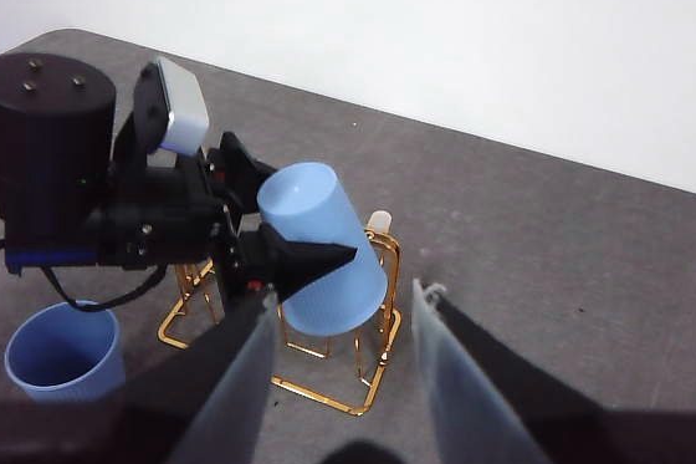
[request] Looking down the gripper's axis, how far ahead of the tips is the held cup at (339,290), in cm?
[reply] 22.0 cm
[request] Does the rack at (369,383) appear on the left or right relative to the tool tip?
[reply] Right
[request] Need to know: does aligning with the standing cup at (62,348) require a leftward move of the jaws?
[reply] Yes
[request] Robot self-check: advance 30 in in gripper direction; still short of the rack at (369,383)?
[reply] No
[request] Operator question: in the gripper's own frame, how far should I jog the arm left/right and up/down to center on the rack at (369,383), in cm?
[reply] 1.6 cm right; 29.7 cm down
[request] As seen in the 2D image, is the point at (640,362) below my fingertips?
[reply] Yes
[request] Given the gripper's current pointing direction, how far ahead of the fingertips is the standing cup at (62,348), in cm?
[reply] 28.8 cm
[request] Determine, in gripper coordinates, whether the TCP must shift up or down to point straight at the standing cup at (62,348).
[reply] Down
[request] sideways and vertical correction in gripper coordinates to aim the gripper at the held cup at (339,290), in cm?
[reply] 0.9 cm left; 13.1 cm down
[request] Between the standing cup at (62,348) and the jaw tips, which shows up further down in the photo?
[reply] The standing cup at (62,348)
